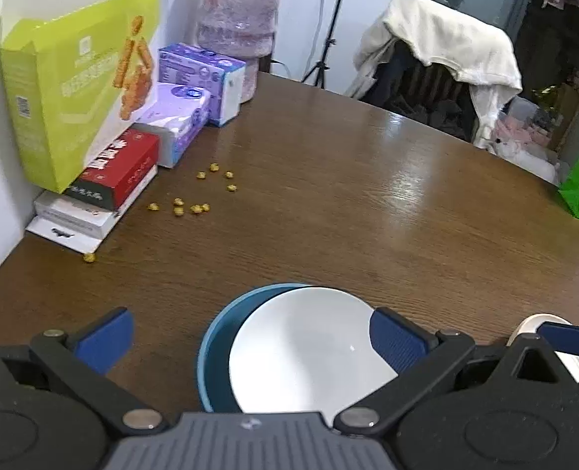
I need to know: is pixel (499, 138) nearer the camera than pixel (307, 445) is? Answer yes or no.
no
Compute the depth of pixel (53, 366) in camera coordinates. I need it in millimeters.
70 millimetres
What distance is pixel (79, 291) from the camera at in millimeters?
312 millimetres
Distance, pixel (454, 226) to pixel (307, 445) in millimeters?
543 millimetres
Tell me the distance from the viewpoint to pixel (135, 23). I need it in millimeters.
318 millimetres
